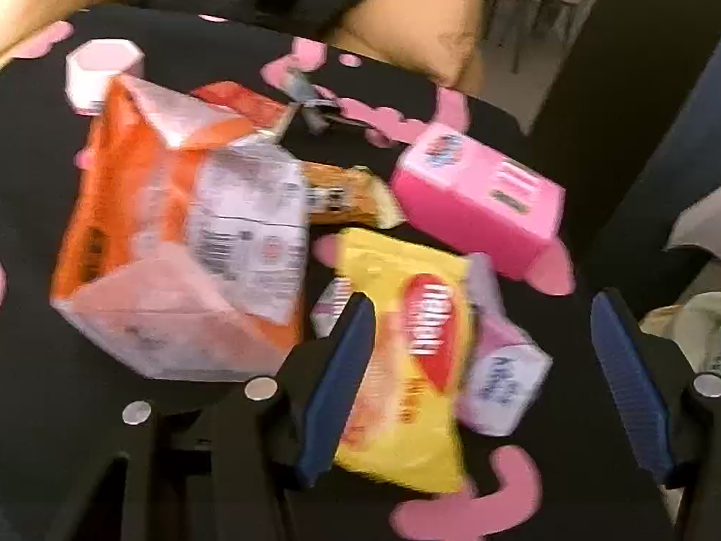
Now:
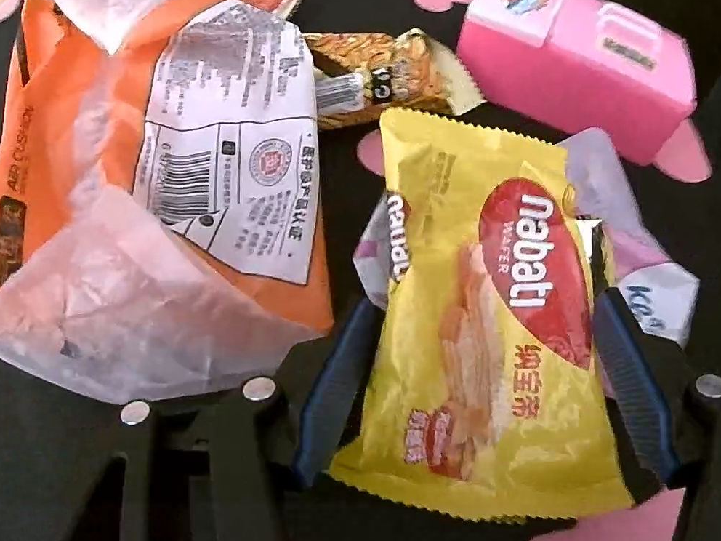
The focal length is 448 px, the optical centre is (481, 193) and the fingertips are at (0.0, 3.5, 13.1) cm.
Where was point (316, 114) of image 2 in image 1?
[298, 221]
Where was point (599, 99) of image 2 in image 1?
[483, 232]
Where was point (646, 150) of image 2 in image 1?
[517, 269]
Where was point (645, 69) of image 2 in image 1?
[519, 213]
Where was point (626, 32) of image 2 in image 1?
[511, 185]
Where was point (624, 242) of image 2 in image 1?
[493, 327]
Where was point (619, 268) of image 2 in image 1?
[487, 344]
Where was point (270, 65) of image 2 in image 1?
[277, 185]
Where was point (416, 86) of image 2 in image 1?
[358, 203]
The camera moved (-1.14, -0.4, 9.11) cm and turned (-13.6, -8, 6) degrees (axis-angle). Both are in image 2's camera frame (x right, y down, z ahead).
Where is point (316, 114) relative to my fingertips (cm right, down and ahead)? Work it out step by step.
Same point in image 1: (298, 221)
Lens distortion: too large to triangulate
Depth by eye ≈ 15.3 cm
Right of the camera ≈ -6.0 cm
Down from the camera ≈ -2.9 cm
From the fingertips = (right, down, depth) - fingertips = (-6.0, -2.9, 15.3) - (0.0, 3.5, 13.1) = (-6.0, -6.4, 2.2) cm
Between the fingers? no
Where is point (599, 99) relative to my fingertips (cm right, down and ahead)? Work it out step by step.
Same point in image 1: (483, 232)
Lens distortion: small
With the camera's turn undone = (483, 232) rotated by (13.6, 8, -6) degrees = (545, 121)
Disparity in x = 545 - 599 = -54 px
Pixels from centre = 545 - 481 = 64 px
Depth = (focal length · move right - pixels from centre · move ahead) / disparity = (448 · (-1.14) - 64 · 9.11) / (-54) = (-510.72 - 583.04) / (-54) = -1093.76 / (-54) = 20.3 cm
Right of the camera ≈ 5.6 cm
Down from the camera ≈ -4.4 cm
From the fingertips = (right, down, depth) - fingertips = (5.6, -4.4, 20.3) - (0.0, 3.5, 13.1) = (5.6, -7.9, 7.2) cm
Between the fingers? no
